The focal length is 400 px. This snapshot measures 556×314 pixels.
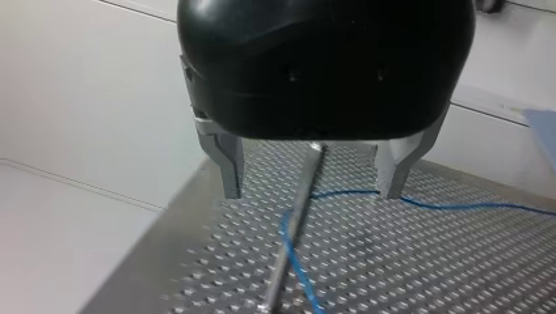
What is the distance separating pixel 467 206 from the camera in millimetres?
621

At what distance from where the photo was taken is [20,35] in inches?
50.07

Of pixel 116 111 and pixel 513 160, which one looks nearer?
pixel 513 160

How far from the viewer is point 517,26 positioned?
4.112 feet

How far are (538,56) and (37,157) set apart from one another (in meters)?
1.76

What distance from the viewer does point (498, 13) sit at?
1247 millimetres

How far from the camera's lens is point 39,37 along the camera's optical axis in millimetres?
1262

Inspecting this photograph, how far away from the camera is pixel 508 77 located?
1318 millimetres

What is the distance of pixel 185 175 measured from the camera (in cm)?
140.4

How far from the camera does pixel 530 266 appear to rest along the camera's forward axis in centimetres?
50.8

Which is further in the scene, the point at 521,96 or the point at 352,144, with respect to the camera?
the point at 521,96

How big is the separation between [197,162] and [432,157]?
76.4 centimetres

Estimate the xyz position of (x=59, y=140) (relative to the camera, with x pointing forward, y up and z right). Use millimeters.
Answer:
(1424, 103, -793)

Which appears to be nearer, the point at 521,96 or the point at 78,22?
the point at 78,22

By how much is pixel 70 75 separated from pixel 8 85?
0.25 metres

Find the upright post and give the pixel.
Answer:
(279,275)

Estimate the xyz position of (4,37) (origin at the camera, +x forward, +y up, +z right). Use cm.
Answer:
(128.3, 42.8, -89.8)

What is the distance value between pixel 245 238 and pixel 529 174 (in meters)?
1.07
